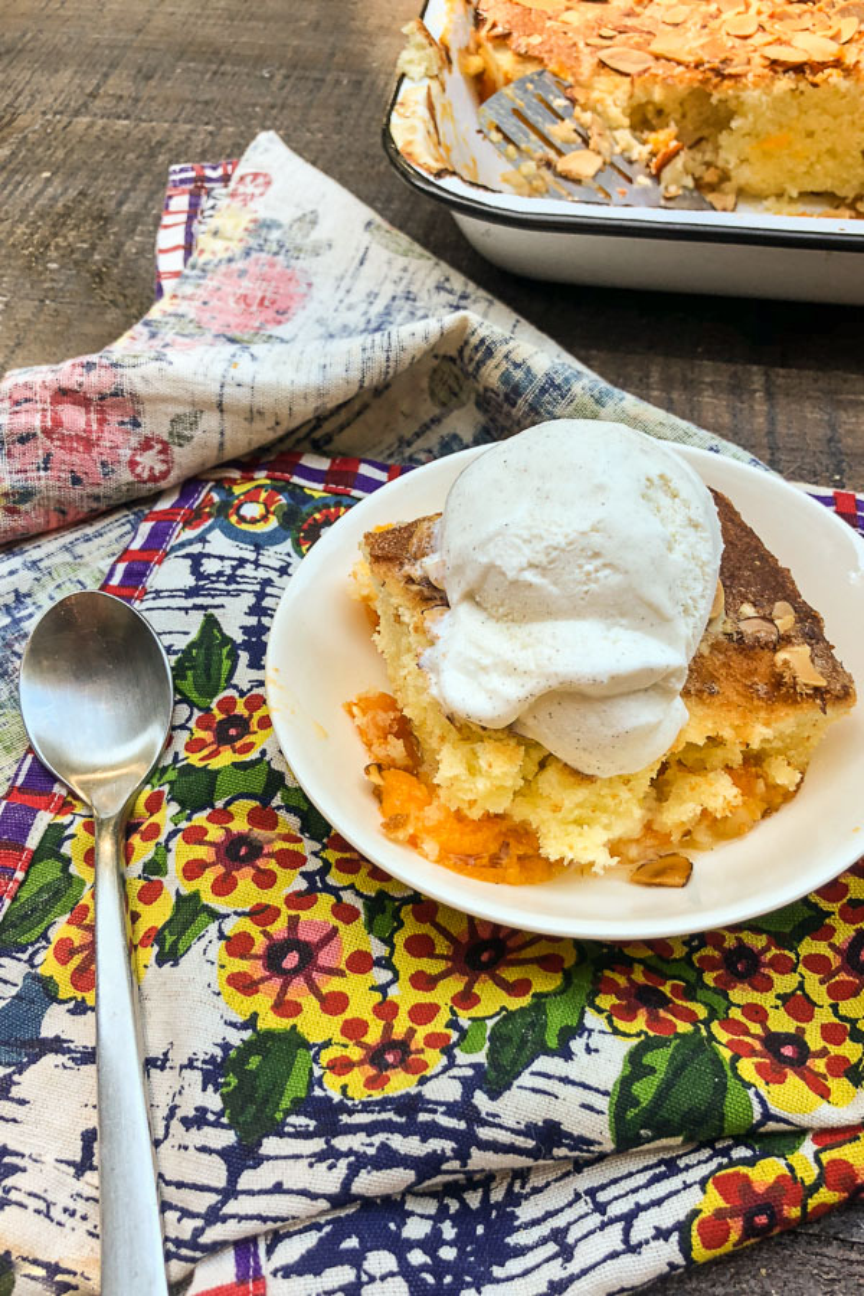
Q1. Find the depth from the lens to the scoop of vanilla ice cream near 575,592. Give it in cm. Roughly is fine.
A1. Around 31 cm.

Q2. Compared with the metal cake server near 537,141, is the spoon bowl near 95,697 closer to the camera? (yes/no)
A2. Yes.

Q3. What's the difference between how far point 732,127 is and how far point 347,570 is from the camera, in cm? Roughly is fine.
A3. Around 15 cm.

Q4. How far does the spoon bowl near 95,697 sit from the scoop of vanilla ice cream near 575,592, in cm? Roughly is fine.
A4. Around 12 cm.

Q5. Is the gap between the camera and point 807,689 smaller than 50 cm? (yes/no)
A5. Yes.

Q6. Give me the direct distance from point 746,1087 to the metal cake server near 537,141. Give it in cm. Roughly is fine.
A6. Around 33 cm.

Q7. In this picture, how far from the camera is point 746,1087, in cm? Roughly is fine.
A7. Around 30 cm.

